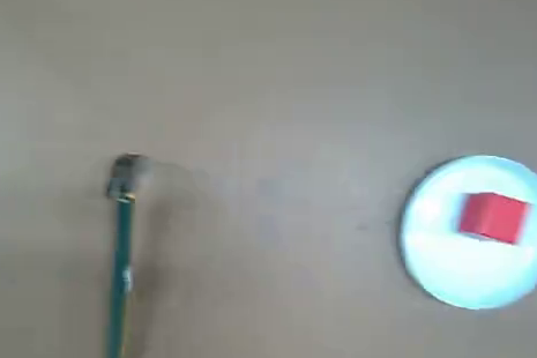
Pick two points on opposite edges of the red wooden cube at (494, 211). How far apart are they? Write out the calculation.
Physical size ≈ 5.1 cm
Edges: (488, 238), (499, 194)
Apparent size = √((499 − 488)² + (238 − 194)²) = 45 px
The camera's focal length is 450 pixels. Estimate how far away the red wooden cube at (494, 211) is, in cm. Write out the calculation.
Distance from the camera = focal length × physical size / apparent size = 450 × 5.1 / 45 = 51.0 cm
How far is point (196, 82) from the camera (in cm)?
53.4
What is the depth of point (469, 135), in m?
0.537
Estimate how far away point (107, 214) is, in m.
0.550
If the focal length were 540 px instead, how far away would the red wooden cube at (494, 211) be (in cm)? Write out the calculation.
Distance from the camera = focal length × physical size / apparent size = 540 × 5.1 / 45 = 61.2 cm
